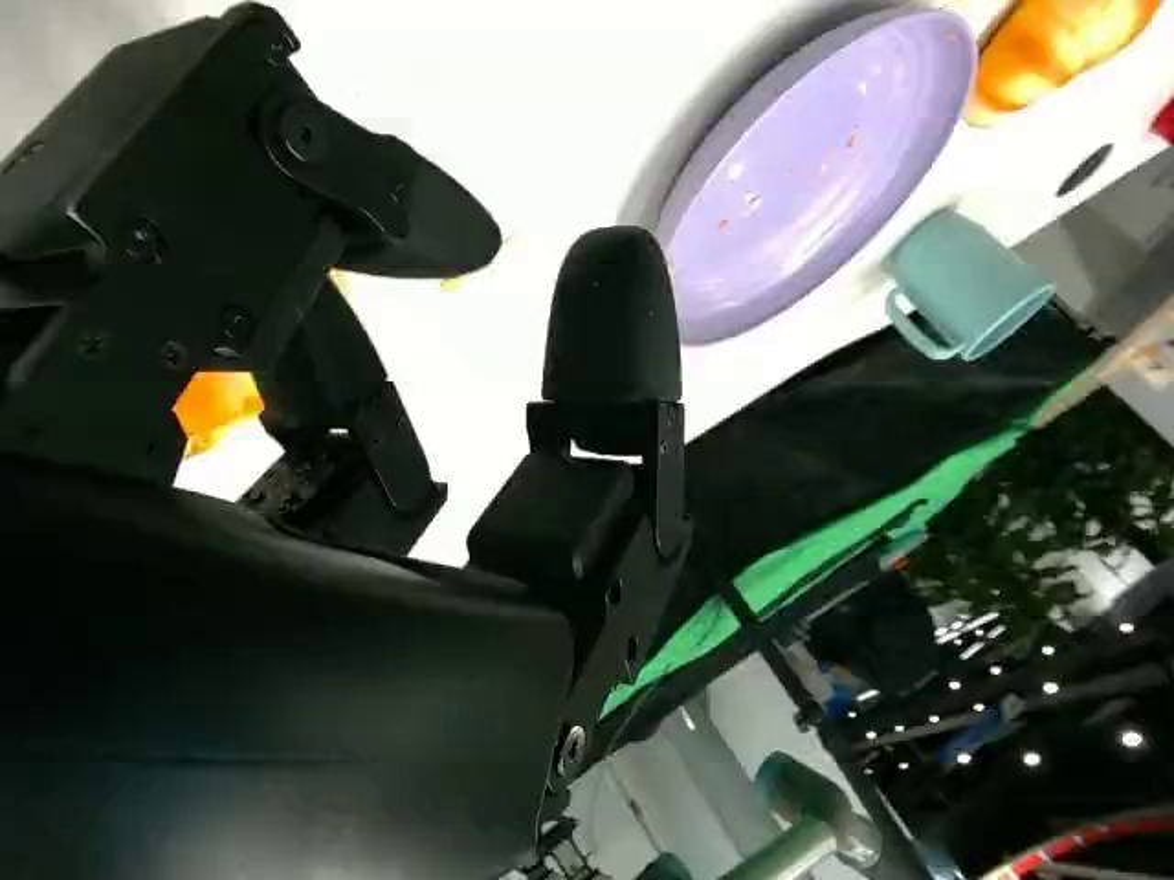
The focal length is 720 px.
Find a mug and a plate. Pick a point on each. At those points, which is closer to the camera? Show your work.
Mug: at (963, 283), depth ≈ 52.3 cm
Plate: at (826, 165), depth ≈ 37.3 cm
Comparison: 37.3 < 52.3
Closer to the camera: plate
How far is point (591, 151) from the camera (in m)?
0.277
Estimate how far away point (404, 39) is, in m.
0.208
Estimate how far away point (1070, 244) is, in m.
1.722
